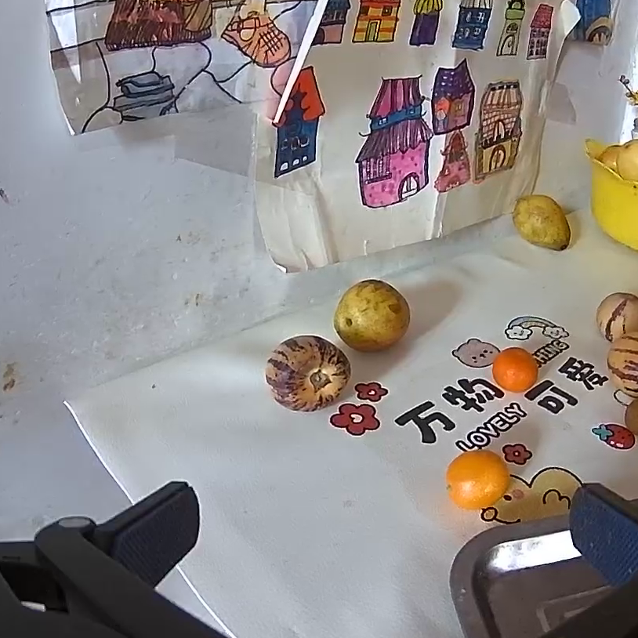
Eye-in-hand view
<question>After a top-bottom mirror of this image, would the part of the metal tray @ (516, 579) sit in the right or left half?</question>
<answer>right</answer>
<question>Shifting my gaze from the small orange @ (476, 476) to the round yellow-green fruit @ (371, 314) in this shot, do my eyes move left or right?</question>
<answer>left</answer>
<question>Would a gripper entering from the right border of the photo reach the metal tray @ (516, 579) sooner than one entering from the left border?</question>
<answer>yes</answer>
<question>A curtain drawn across the picture starting from the left side would cover which first, the round yellow-green fruit @ (371, 314) or the small orange @ (476, 476)?</question>
<answer>the round yellow-green fruit</answer>
